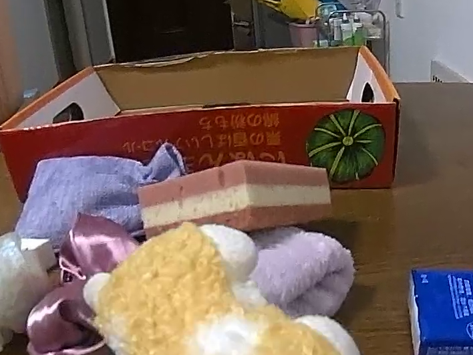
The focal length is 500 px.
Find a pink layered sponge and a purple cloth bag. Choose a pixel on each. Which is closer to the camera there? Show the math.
Pink layered sponge: pixel (237, 200), depth: about 23.0 cm
Purple cloth bag: pixel (90, 190), depth: about 33.2 cm
Comparison: 23.0 < 33.2
Closer: pink layered sponge
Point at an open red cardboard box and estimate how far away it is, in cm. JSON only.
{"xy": [197, 153], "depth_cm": 37.3}
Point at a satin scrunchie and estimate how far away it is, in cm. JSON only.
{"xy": [63, 330], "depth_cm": 19.9}
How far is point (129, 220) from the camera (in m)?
0.328
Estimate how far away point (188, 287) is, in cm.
13.2
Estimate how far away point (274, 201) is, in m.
0.242
